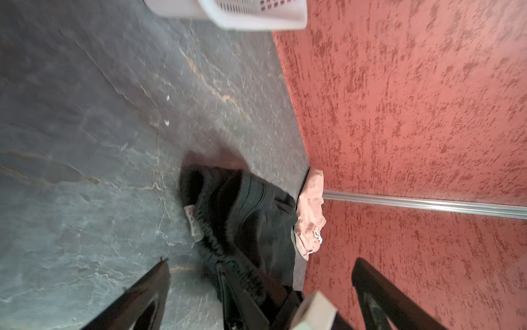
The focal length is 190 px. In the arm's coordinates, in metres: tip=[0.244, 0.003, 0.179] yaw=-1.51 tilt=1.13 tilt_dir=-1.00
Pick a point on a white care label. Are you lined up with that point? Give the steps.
White care label: at (196, 233)
Going straight down, the gripper lands at: (99, 221)
Gap right in the image ≈ 0.093 m
Gap up in the image ≈ -0.035 m
Image right, in the arm's axes = (cos(yaw), sin(yaw)) = (cos(-1.51), sin(-1.51)) = (0.061, -0.998)
Image up, in the arm's axes = (-sin(yaw), cos(yaw)) = (0.998, 0.061)
Move = gap right * image right + gap up * image up = 0.093 * (0.061, -0.998) + (-0.035) * (0.998, 0.061) = (-0.029, -0.095) m
New position = tip + move = (0.244, 0.003) + (-0.029, -0.095) = (0.215, -0.092) m
Distance to move = sqrt((-0.029)^2 + (-0.095)^2) = 0.099 m
Lined up (within 0.02 m)? 0.099 >= 0.02, so no
